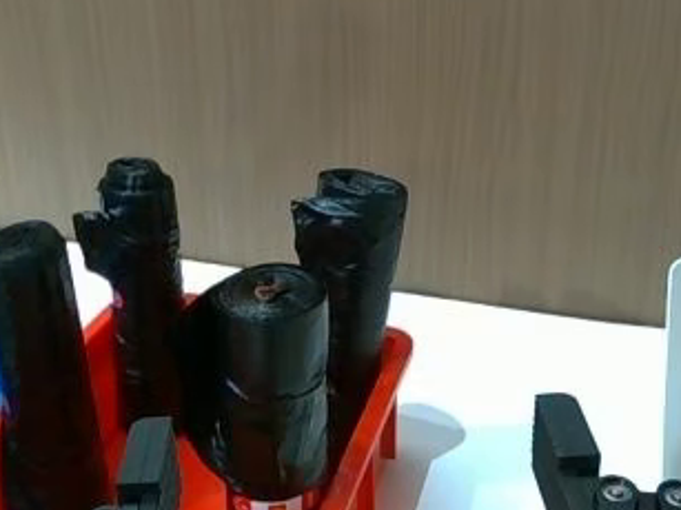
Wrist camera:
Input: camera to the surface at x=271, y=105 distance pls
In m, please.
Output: About 0.636m
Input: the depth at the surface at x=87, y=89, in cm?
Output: About 67.8cm
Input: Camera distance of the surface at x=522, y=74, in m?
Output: About 0.571m
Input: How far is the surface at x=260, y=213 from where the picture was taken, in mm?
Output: About 682mm
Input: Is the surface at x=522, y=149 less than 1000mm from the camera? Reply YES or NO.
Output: YES
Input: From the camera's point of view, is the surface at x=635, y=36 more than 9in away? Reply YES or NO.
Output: YES
